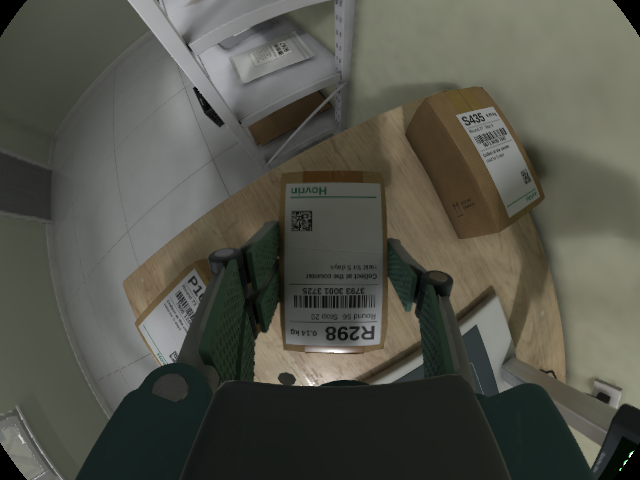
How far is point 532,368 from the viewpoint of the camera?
0.608ft

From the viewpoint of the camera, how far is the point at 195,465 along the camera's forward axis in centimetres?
1.1

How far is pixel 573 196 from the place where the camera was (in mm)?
175

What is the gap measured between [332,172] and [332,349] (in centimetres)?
14.2

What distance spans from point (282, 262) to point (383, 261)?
0.257 ft

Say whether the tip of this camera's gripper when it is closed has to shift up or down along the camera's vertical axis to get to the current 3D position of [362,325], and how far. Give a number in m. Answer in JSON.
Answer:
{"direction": "down", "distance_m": 0.048}

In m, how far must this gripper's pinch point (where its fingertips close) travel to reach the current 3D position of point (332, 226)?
0.029

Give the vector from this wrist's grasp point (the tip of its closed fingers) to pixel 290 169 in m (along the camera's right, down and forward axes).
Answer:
(-0.051, -0.116, 0.130)

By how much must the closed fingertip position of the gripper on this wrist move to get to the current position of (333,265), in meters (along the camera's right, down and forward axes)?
(0.000, 0.001, -0.002)

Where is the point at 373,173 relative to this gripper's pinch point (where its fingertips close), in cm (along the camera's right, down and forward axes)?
(3.3, -7.3, 0.4)

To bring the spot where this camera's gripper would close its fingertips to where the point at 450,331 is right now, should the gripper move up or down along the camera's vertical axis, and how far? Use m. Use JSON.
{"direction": "down", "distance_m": 0.019}

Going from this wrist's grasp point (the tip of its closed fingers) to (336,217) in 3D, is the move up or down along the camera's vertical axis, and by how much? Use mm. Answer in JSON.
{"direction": "up", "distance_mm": 36}

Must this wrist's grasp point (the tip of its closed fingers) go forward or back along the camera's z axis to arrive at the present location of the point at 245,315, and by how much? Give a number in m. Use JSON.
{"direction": "back", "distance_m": 0.053}

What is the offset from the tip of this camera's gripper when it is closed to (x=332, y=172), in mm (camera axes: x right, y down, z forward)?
(0, -73, 4)

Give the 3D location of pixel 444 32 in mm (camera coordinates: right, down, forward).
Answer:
(201, -335, 219)

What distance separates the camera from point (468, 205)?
0.228 metres

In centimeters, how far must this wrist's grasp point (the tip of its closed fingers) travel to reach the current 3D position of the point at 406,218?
16.3

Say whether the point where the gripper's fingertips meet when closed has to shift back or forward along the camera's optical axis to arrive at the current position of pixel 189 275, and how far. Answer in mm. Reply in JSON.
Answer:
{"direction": "forward", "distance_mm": 39}

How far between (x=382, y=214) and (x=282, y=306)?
0.350 feet

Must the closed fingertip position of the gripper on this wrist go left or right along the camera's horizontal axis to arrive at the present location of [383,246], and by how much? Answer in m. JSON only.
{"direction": "right", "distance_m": 0.039}
